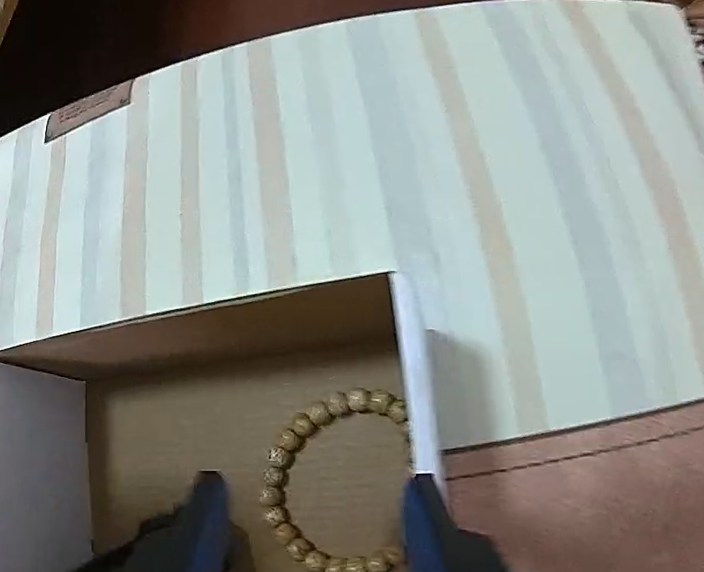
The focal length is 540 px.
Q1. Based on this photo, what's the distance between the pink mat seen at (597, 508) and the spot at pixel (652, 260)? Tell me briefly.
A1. It's about 4.2 inches.

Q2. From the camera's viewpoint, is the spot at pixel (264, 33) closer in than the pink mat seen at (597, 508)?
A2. no

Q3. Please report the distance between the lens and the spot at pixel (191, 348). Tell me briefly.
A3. 8.2 inches or so.

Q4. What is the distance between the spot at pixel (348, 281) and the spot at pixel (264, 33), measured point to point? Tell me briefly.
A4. Around 35.9 inches, point to point.

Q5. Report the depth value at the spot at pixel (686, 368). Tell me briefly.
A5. The depth is 7.6 inches.

